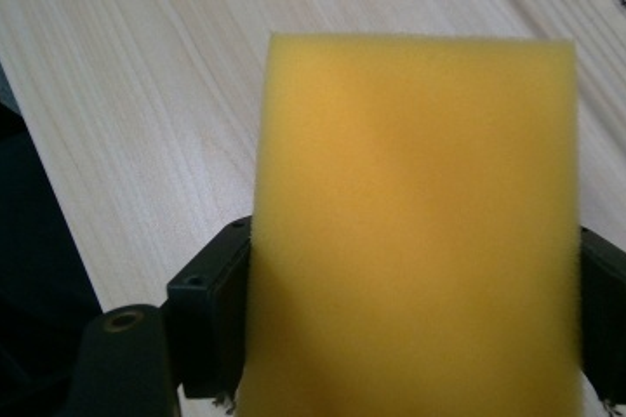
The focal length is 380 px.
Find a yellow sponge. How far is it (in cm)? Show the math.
Pixel: (412, 313)
Edges: (254, 225), (576, 225)
Span in the image = 576 - 254 = 322 px
True span ≈ 6.0 cm
Distance = focal length * true span / span in the image = 380 * 6.0 / 322 = 7.1 cm
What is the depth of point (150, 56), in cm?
17.6
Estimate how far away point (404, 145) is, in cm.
6.9
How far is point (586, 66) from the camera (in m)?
0.159
